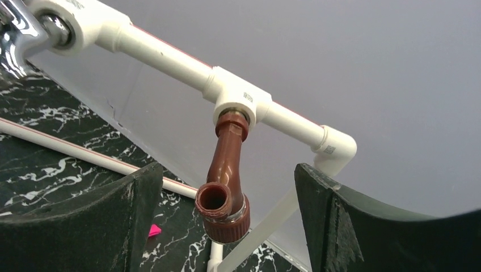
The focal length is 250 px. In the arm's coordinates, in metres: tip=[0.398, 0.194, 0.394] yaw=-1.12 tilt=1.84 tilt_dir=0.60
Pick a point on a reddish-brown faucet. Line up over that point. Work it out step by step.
Reddish-brown faucet: at (223, 207)
Where the gripper would land: (221, 178)
Error right in the image ≈ 0.003 m
Error up in the image ≈ -0.021 m
Image right, in the arm's axes = (cos(yaw), sin(yaw)) = (cos(-1.12), sin(-1.12)) = (0.436, -0.900)
Image up, in the arm's axes = (-sin(yaw), cos(yaw)) = (0.900, 0.436)
Move = error right · image right + error up · image up = 0.003 · (0.436, -0.900) + (-0.021) · (0.900, 0.436) = (-0.018, -0.012) m
Goal = tip + move = (0.398, 0.194) + (-0.018, -0.012) = (0.380, 0.182) m
Length of the move = √((-0.018)² + (-0.012)²) = 0.022 m
Already lined up (within 0.02 m)? 0.022 ≥ 0.02, so no
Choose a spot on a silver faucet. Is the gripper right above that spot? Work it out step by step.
Silver faucet: at (30, 35)
Where the gripper would land: (221, 178)
Error right in the image ≈ -0.137 m
Error up in the image ≈ 0.042 m
Image right, in the arm's axes = (cos(yaw), sin(yaw)) = (cos(-1.12), sin(-1.12)) = (0.436, -0.900)
Image up, in the arm's axes = (-sin(yaw), cos(yaw)) = (0.900, 0.436)
Move = error right · image right + error up · image up = -0.137 · (0.436, -0.900) + 0.042 · (0.900, 0.436) = (-0.022, 0.142) m
Goal = tip + move = (0.398, 0.194) + (-0.022, 0.142) = (0.376, 0.336) m
Length of the move = √((-0.022)² + 0.142²) = 0.144 m
Lined up (within 0.02 m)? 0.144 ≥ 0.02, so no
